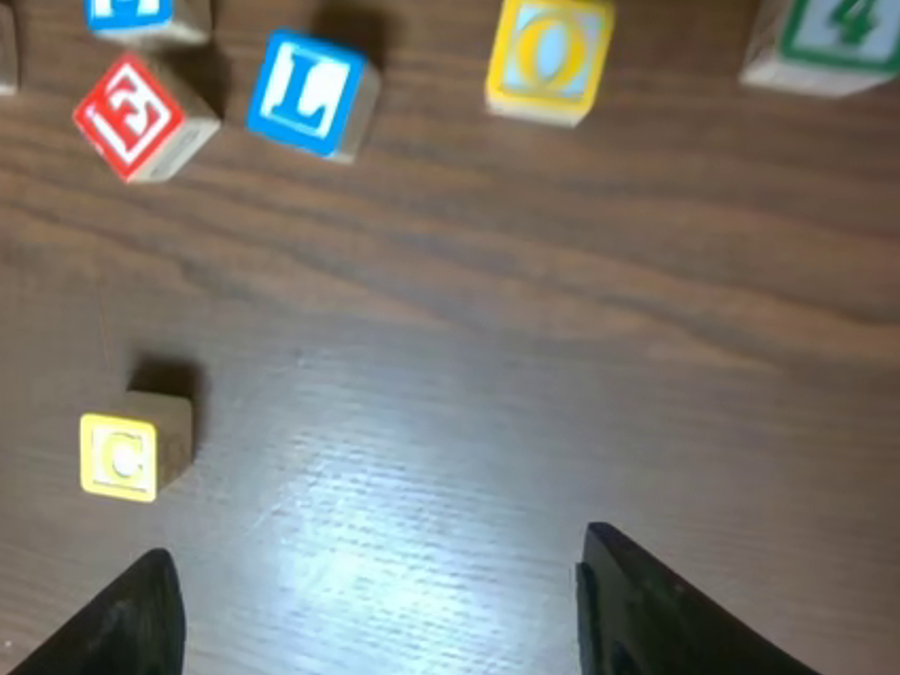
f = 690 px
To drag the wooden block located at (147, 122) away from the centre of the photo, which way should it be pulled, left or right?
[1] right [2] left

[2]

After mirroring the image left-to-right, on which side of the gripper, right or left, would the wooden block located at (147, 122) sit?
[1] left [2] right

[2]

